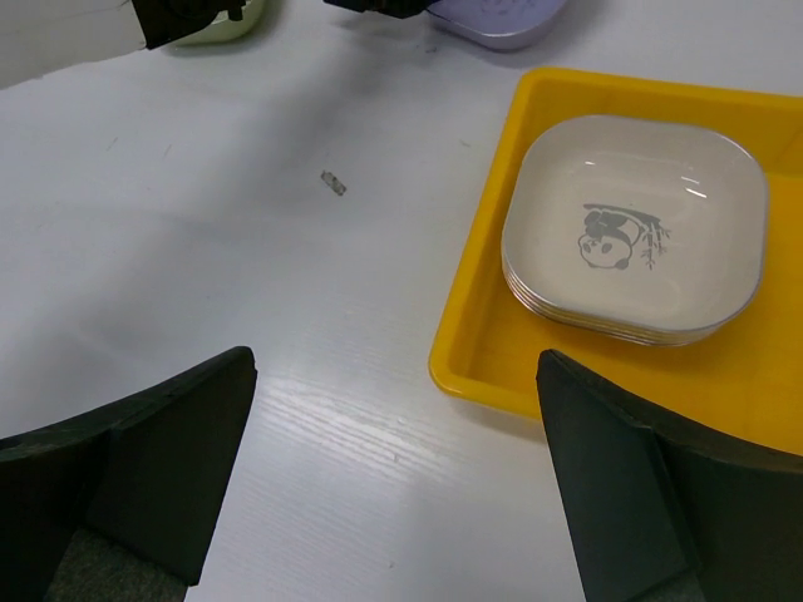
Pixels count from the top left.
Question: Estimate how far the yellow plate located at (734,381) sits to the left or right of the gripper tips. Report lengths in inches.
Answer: From here, 8.1 inches right.

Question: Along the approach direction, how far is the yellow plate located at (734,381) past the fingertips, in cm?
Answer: Approximately 7.5 centimeters.

